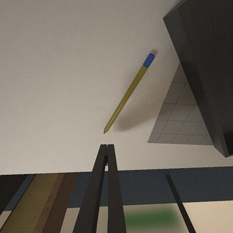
(1) Looking at this photo, what's the depth of the pen at (x=130, y=90)? Measure in inches. Just the number.
Solution: 4.4
(2) Give the 3D distance separating the surface at (x=120, y=7) and the pen at (x=130, y=90). Measure in inches. Just the number.
Solution: 2.7
(3) The surface at (x=100, y=15) is how far from the surface at (x=114, y=92)? Measure in inches. Just the number.
Solution: 2.7
(4) Which has the larger depth value, the surface at (x=158, y=33) or the surface at (x=54, y=157)?
Solution: surface at (x=54, y=157)
(5) How far into the scene is the surface at (x=147, y=62), counting from the camera? Measure in inches. Just the number.
Solution: 3.8
(6) What depth would a depth sensor at the camera report for the surface at (x=69, y=54)? Measure in inches. Just the number.
Solution: 3.8
(7) Distance of the surface at (x=120, y=7) from the lens? Measure in inches. Just the number.
Solution: 3.1
